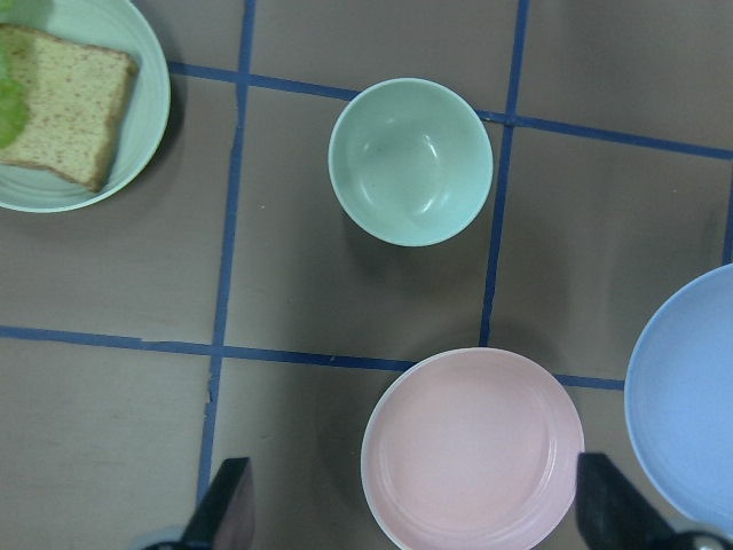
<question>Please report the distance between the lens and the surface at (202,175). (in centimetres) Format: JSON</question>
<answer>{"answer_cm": 46.2}</answer>
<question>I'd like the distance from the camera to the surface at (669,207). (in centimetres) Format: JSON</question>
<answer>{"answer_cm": 53.2}</answer>
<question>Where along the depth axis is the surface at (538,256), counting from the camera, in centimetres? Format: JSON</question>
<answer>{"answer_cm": 51.1}</answer>
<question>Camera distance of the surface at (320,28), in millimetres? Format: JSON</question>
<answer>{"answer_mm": 475}</answer>
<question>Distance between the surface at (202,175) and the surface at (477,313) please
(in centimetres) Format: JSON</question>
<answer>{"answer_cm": 28.0}</answer>
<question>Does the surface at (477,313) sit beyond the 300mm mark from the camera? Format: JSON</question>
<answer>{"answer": true}</answer>
